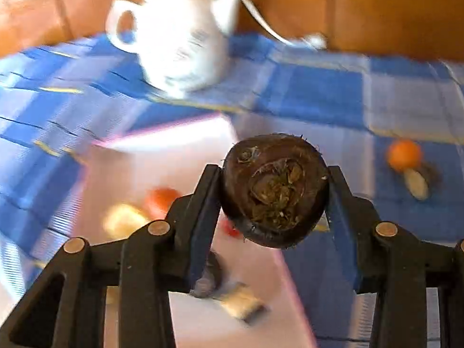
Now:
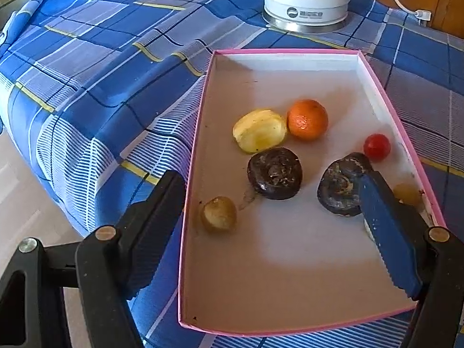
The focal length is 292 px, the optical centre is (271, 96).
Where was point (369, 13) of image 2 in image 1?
[257, 52]
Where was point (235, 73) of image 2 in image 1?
[115, 160]
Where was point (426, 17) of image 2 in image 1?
[318, 41]
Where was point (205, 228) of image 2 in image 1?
hidden
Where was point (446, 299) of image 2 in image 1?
on the gripper
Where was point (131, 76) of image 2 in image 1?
[36, 175]
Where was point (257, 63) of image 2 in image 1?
[133, 146]
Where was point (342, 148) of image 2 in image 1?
hidden
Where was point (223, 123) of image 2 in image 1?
[104, 215]
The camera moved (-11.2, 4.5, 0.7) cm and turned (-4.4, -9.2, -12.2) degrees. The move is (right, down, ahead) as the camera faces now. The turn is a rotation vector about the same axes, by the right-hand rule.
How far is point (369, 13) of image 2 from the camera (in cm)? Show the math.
In image 1: (257, 52)
Lens distortion: too large to triangulate
Estimated depth ≈ 55.1 cm
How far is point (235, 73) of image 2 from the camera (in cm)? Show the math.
In image 1: (115, 160)
Lens distortion: too large to triangulate
Estimated depth ≈ 36.0 cm
